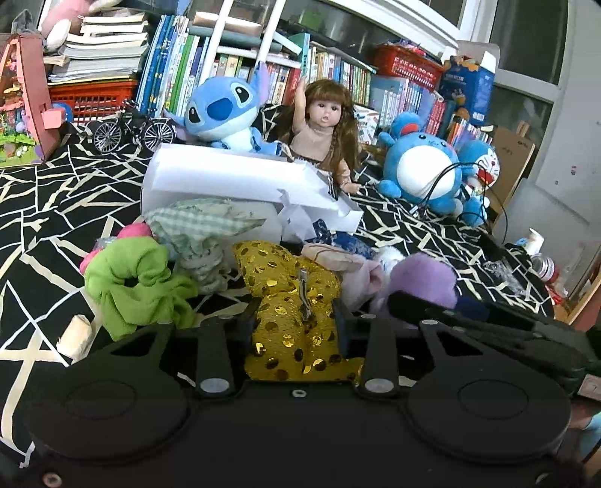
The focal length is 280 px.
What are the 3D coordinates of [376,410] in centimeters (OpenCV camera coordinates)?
(1.7, 3.8, 5.1)

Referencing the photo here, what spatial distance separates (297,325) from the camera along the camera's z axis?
0.409 feet

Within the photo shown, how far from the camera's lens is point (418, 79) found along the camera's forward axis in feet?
2.311

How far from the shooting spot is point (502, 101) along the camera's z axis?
791 mm

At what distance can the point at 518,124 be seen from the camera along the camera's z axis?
2.473 feet

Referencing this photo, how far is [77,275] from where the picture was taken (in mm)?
184

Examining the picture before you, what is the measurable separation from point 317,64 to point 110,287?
2.264 feet

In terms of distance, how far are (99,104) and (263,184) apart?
396 mm

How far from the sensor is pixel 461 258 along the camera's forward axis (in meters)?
0.457

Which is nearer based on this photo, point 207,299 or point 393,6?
point 207,299

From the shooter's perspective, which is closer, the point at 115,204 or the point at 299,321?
the point at 299,321

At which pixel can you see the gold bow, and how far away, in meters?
[297,297], 0.143 meters

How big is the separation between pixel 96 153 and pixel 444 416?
606mm

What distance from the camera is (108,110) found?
43.6cm

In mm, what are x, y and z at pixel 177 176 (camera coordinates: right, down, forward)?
(-188, -94, 401)

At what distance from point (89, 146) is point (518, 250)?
37.85 inches

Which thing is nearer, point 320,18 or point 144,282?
point 144,282

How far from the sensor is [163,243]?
186 millimetres
